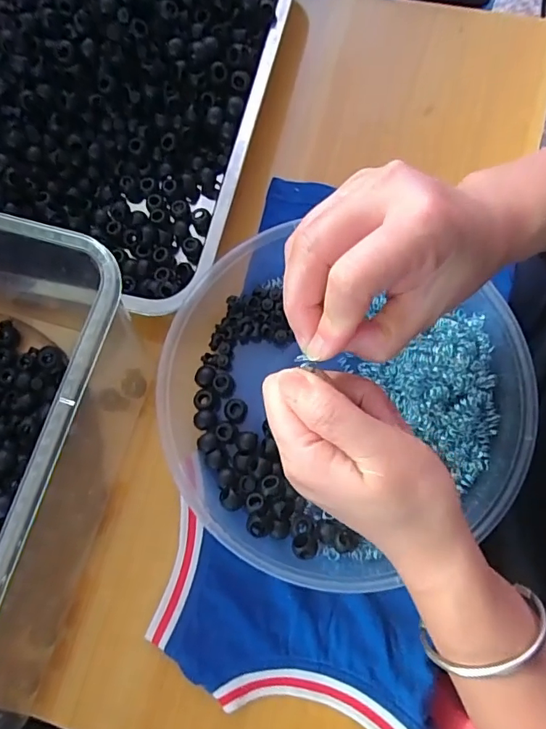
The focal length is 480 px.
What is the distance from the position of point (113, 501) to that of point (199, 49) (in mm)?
334

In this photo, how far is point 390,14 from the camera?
16.53 inches

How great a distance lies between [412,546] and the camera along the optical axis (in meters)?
0.20

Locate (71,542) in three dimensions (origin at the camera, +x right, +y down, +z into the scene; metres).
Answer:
(-0.131, 0.116, 0.313)

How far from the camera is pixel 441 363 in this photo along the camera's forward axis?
1.006 feet

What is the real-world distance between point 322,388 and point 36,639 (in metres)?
0.26

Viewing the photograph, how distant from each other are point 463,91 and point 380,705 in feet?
1.47

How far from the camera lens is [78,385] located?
0.690 feet

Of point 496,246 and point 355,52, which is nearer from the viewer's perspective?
point 496,246

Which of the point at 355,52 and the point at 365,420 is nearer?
the point at 365,420

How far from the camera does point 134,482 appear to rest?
34.6cm

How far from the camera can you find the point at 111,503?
0.34 metres

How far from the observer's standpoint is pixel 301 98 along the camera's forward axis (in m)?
0.40

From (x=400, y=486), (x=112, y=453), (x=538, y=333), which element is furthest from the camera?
(x=538, y=333)

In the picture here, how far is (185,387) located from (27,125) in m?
0.24

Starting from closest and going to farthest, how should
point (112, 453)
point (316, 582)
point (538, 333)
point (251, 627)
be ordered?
point (316, 582) < point (251, 627) < point (112, 453) < point (538, 333)

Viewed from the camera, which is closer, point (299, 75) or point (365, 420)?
point (365, 420)

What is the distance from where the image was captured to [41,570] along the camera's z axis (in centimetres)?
29.5

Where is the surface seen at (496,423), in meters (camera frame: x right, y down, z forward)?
(0.143, 0.038, 0.308)

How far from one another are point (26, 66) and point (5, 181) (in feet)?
0.30

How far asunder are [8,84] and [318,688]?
1.573ft

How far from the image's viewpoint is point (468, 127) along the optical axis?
1.280ft

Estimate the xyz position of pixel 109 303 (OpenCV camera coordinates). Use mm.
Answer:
(-73, -27, 217)
